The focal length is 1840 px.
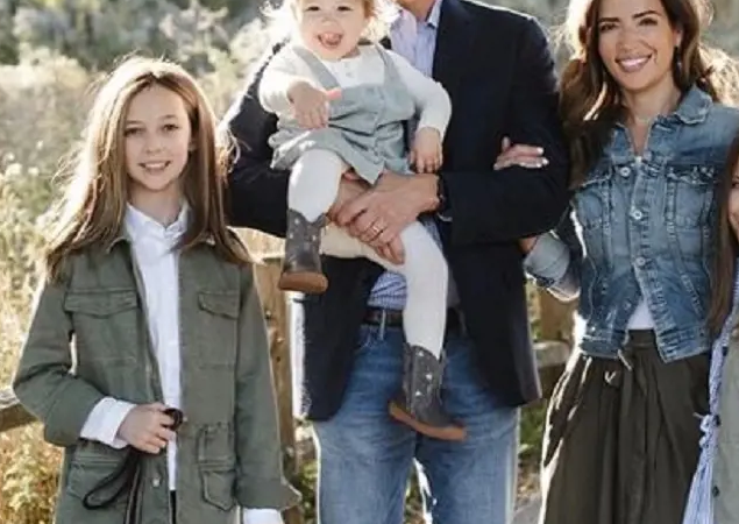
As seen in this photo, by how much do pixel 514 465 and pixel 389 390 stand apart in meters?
0.35

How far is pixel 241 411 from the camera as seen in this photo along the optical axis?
3.49m

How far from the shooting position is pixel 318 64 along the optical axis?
3542 millimetres

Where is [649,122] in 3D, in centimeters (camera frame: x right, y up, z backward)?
(55, 27, -361)

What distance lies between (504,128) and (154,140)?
2.37 ft

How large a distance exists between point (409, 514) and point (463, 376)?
112 inches

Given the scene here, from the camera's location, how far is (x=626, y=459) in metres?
3.55

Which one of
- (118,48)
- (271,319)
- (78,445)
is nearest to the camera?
(78,445)

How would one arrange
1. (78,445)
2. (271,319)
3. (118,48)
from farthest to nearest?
(118,48) > (271,319) > (78,445)

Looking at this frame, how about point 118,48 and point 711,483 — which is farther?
point 118,48

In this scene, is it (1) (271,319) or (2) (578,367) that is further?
(1) (271,319)

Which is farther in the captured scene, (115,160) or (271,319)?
(271,319)

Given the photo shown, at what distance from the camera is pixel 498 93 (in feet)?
11.9

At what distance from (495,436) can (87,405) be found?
2.71ft

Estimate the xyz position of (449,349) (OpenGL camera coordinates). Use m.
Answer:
(0.16, -0.17, -3.61)

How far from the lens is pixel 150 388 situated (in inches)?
133

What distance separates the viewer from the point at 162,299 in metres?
3.43

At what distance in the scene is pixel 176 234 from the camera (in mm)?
3462

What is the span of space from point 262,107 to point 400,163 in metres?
0.30

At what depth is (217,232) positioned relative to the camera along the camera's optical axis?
11.4 feet

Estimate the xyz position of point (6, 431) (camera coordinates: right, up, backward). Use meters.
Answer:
(-0.92, -0.43, -4.65)

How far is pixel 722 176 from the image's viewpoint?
3499 millimetres

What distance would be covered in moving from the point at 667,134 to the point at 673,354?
1.40 feet
